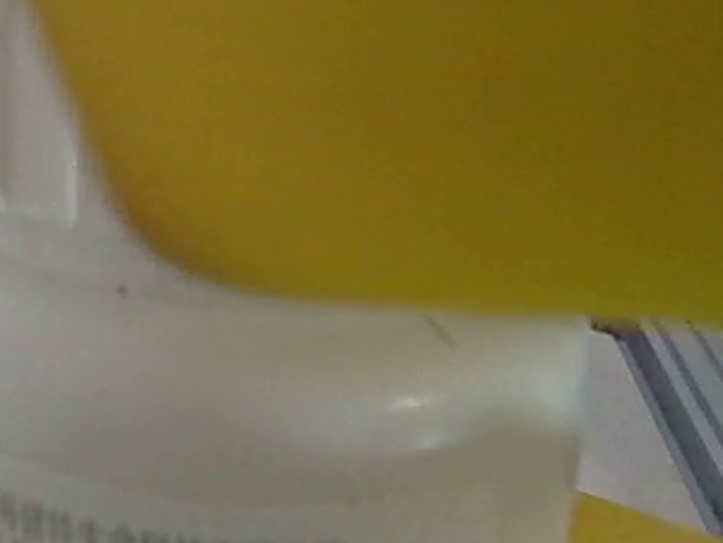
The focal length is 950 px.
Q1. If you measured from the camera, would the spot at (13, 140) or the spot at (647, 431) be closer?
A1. the spot at (13, 140)

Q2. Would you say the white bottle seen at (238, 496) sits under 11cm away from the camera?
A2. yes

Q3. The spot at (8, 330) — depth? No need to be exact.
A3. 5cm

